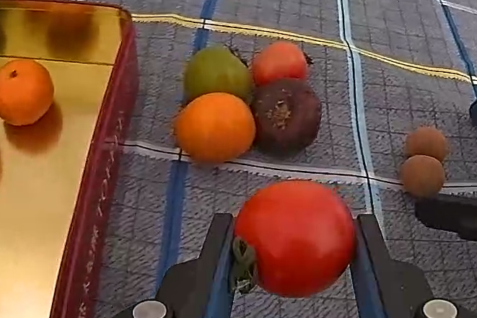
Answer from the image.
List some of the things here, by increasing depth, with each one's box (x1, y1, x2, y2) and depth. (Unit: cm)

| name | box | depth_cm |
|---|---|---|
| orange fruit | [174, 92, 255, 164] | 21.6 |
| small brown ball | [251, 78, 322, 156] | 23.7 |
| green lime | [183, 45, 253, 102] | 24.1 |
| small brown ball | [405, 126, 450, 162] | 25.2 |

